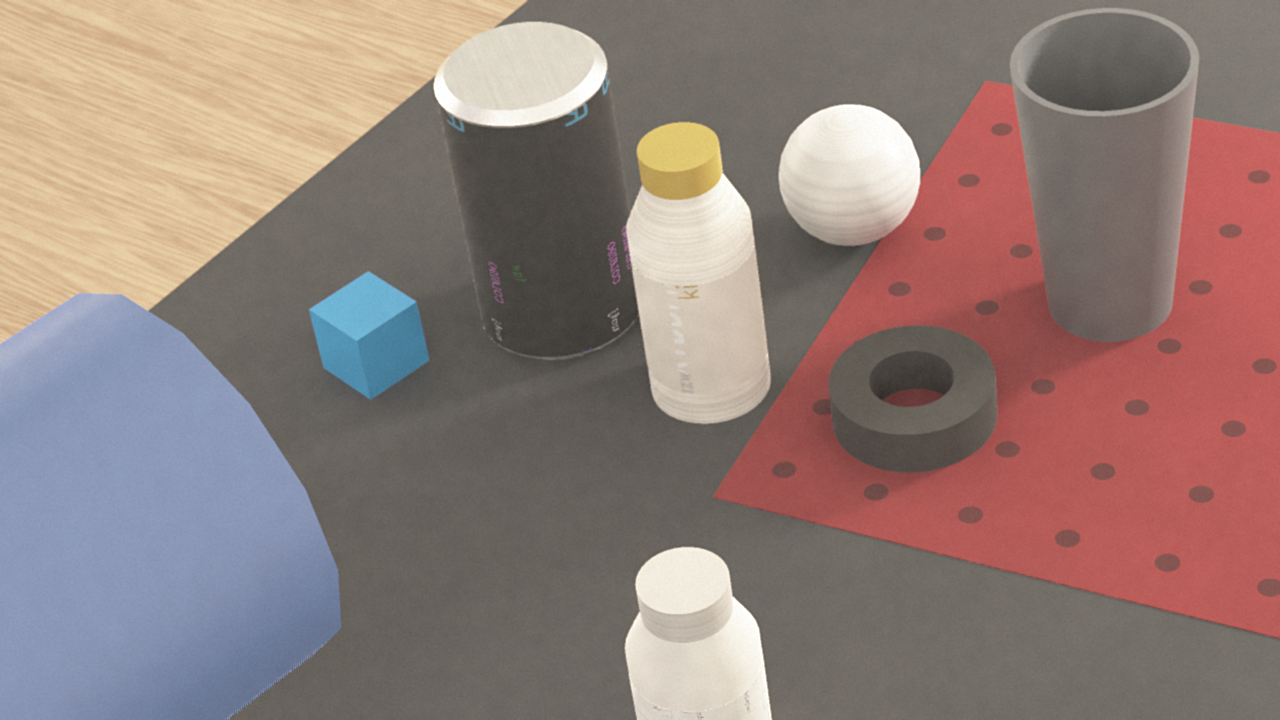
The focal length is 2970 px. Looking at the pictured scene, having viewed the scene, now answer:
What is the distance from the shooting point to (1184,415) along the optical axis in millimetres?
1109

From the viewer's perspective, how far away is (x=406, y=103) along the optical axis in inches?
52.30

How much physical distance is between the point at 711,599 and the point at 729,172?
35.9 centimetres

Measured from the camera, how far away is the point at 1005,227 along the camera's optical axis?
120.8cm

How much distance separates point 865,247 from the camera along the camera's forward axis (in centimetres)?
121.0

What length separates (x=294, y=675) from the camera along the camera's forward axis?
1063mm

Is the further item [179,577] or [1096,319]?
[1096,319]

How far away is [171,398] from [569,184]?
55.4 centimetres

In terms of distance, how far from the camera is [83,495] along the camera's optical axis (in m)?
0.56

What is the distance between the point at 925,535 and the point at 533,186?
0.648 feet

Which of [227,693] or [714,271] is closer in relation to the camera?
[227,693]

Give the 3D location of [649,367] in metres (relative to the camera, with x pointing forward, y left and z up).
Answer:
(1.142, -0.004, -0.003)

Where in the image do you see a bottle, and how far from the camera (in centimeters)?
(694, 643), 94.2 centimeters

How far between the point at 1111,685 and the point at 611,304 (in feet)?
0.88

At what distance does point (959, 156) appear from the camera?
1.25 metres

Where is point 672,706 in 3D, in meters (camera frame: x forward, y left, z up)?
(0.952, -0.010, -0.111)

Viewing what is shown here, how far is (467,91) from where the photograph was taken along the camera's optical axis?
111.4 cm

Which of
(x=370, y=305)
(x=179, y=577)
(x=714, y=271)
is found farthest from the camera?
(x=370, y=305)
